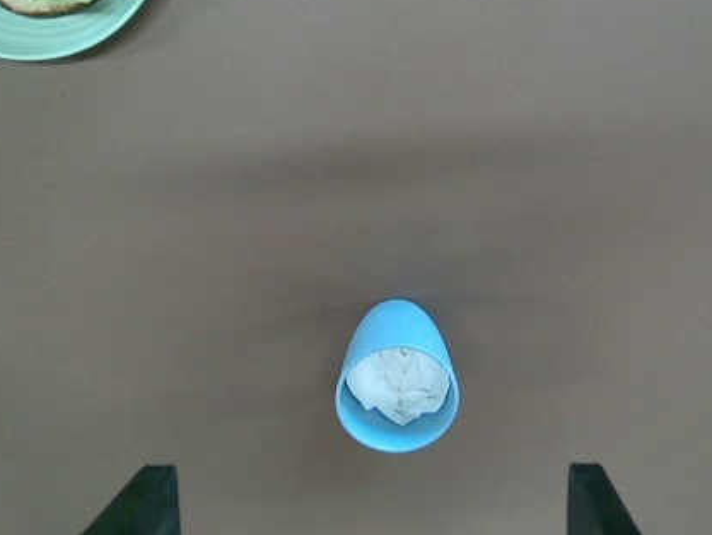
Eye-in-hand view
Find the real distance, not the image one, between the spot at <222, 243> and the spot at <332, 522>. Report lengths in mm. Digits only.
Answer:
264
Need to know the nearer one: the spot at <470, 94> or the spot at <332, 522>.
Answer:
spot at <470, 94>
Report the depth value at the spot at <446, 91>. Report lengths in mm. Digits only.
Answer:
457
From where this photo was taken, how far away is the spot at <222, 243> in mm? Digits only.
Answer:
505
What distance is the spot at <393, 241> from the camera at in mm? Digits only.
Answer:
497
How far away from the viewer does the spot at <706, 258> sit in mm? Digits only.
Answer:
489
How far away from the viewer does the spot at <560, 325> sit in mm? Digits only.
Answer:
514
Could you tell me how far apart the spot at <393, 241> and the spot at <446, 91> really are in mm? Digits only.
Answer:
117
